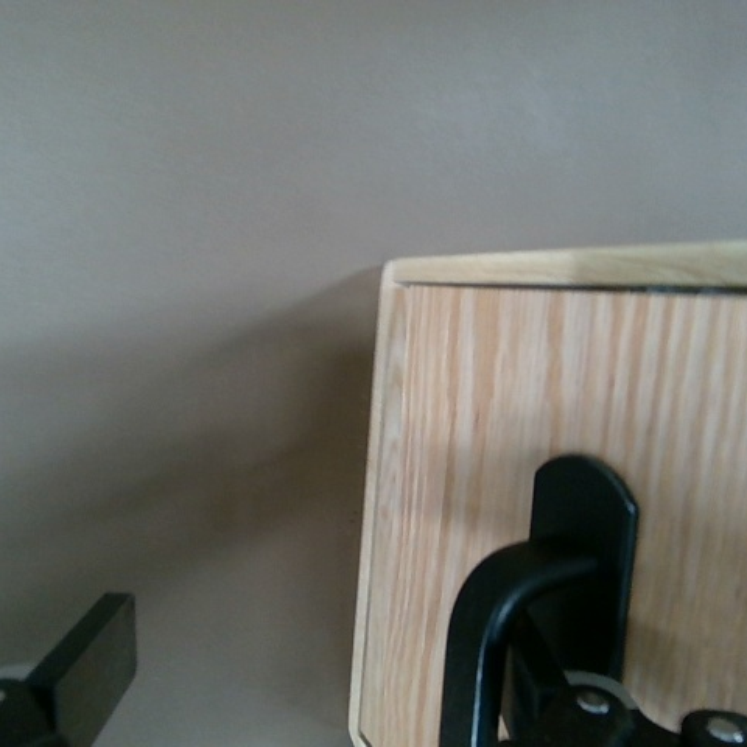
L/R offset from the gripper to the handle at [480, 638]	right by 50 mm
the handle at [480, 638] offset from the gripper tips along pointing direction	7 mm
